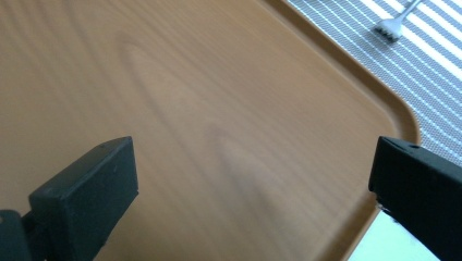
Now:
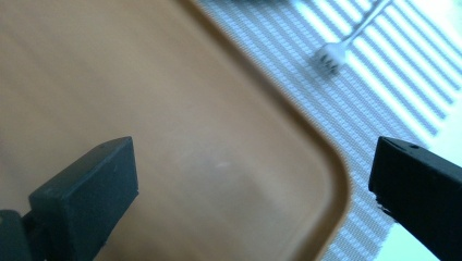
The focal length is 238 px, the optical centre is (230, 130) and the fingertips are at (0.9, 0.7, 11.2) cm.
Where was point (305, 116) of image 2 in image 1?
[370, 76]
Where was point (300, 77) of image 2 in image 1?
[359, 49]
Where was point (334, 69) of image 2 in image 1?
[391, 40]
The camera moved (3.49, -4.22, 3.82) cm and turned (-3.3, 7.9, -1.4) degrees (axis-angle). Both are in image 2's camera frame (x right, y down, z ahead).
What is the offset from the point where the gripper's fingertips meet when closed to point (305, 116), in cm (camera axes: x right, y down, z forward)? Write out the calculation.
Same point in image 1: (370, 76)
Lens distortion: small
Without the rotation = (370, 76) rotated by (3.3, -7.9, 1.4) degrees = (332, 68)
Disparity in y = 68 - 116 = -48 px
Pixels from centre = 68 - 130 = -62 px
Depth = (focal length * move down - pixels from centre * move ahead) / disparity = (238 * (-4.22) - (-62) * 3.82) / (-48) = (-1004.36 - (-236.84)) / (-48) = -767.52 / (-48) = 16.0 cm
Right of the camera = (x - centre x) * depth / focal length = (305 - 230) * 16.0 / 238 = 5.0 cm
Down from the camera = (y - centre y) * depth / focal length = (116 - 130) * 16.0 / 238 = -0.9 cm
Offset = (right, down, depth) - fingertips = (5.0, -0.9, 16.0) - (0.9, 0.7, 11.2) = (4.1, -1.6, 4.8) cm
Between the fingers? no
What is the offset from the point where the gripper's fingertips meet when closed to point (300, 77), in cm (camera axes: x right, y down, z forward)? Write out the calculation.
Same point in image 1: (359, 49)
Lens distortion: small
Without the rotation = (359, 49) rotated by (3.3, -7.9, 1.4) degrees = (323, 42)
Disparity in y = 42 - 77 = -35 px
Pixels from centre = 42 - 130 = -88 px
Depth = (focal length * move down - pixels from centre * move ahead) / disparity = (238 * (-4.22) - (-88) * 3.82) / (-35) = (-1004.36 - (-336.16)) / (-35) = -668.2 / (-35) = 19.1 cm
Right of the camera = (x - centre x) * depth / focal length = (300 - 230) * 19.1 / 238 = 5.6 cm
Down from the camera = (y - centre y) * depth / focal length = (77 - 130) * 19.1 / 238 = -4.3 cm
Offset = (right, down, depth) - fingertips = (5.6, -4.3, 19.1) - (0.9, 0.7, 11.2) = (4.7, -5.0, 7.9) cm
Between the fingers? no
